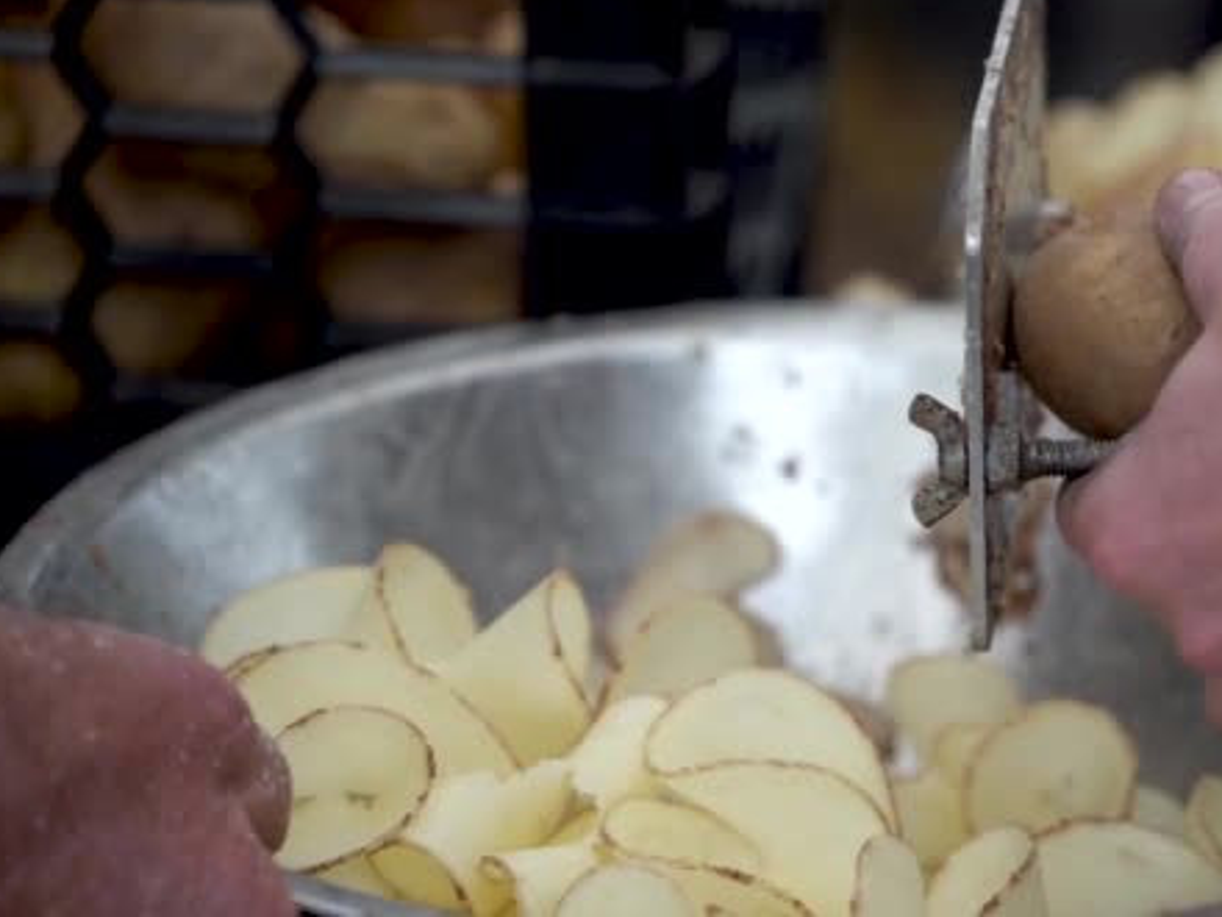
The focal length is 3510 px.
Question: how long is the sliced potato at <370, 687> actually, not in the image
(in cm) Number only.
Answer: 6.8

